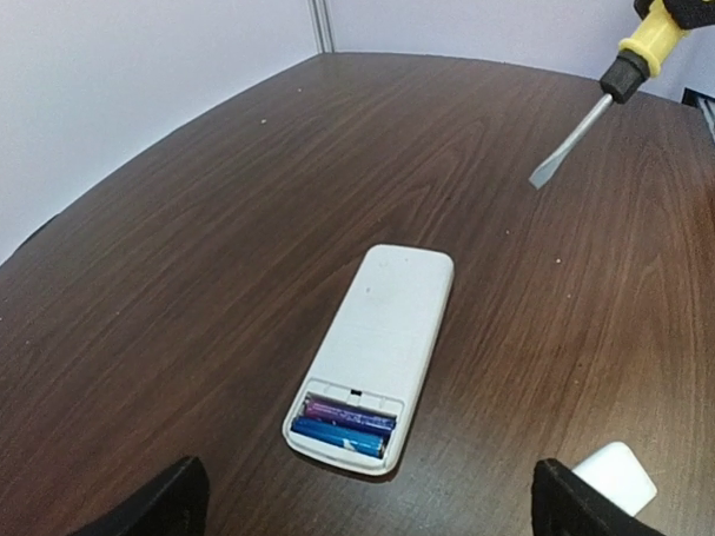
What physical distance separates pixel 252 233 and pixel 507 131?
0.892 ft

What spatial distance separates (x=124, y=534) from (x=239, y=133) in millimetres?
482

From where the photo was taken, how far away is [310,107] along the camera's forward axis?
492mm

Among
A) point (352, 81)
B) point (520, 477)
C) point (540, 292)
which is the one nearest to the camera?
point (520, 477)

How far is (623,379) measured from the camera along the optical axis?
6.65 inches

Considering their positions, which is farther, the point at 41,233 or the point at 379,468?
the point at 41,233

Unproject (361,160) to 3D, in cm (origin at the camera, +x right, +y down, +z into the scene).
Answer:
(0.3, -10.1, 36.4)

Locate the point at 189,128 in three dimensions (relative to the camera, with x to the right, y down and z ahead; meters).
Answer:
(-0.250, -0.208, 0.531)

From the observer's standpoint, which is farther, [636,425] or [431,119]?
[431,119]

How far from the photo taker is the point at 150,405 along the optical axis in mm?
203

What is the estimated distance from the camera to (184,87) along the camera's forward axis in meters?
0.55

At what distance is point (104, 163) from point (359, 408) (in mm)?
530

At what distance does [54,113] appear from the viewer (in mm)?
399

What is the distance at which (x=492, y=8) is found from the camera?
1.780ft

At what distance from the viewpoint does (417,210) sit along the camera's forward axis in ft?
0.97

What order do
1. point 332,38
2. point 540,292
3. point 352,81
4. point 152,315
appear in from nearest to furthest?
point 540,292, point 152,315, point 352,81, point 332,38

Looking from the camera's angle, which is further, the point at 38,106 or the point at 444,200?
the point at 38,106

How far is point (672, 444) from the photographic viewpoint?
0.450 ft

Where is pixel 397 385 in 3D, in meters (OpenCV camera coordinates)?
(0.018, 0.054, 0.175)

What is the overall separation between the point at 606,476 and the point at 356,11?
0.83 meters

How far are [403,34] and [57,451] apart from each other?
0.79m

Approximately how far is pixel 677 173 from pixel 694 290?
164mm

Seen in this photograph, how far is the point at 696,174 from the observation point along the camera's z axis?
0.28m
